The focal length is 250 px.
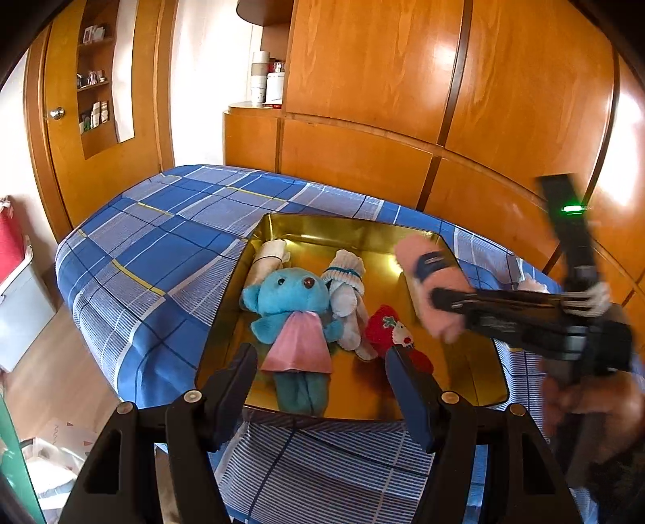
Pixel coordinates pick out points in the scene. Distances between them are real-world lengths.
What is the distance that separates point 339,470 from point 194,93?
172.3cm

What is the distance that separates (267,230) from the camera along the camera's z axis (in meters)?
0.342

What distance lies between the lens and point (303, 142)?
531 mm

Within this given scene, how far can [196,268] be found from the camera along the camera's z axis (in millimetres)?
308

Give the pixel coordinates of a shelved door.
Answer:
[96, 77]

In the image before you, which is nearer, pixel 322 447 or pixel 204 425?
pixel 204 425

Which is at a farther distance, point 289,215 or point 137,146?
point 137,146

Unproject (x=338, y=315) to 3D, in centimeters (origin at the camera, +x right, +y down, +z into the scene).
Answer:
(1.8, 3.4, 24.7)

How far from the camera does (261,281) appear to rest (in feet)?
0.822

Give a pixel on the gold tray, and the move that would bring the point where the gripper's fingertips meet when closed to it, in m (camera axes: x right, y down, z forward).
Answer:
(355, 231), offset (0.052, -0.107, 0.227)

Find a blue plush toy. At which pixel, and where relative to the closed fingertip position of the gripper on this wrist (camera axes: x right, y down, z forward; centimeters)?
(288, 300), offset (-2.8, -1.8, 8.0)

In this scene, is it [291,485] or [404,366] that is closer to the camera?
[404,366]

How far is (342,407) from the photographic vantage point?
8.03 inches

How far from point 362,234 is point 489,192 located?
32.2cm

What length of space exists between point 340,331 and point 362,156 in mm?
423

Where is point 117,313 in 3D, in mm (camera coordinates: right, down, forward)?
(-253, 40, 229)

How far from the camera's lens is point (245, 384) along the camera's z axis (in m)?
0.095

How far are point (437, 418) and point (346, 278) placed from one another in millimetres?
197

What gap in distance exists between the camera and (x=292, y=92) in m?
0.454

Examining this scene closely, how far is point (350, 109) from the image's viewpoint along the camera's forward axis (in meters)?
0.435
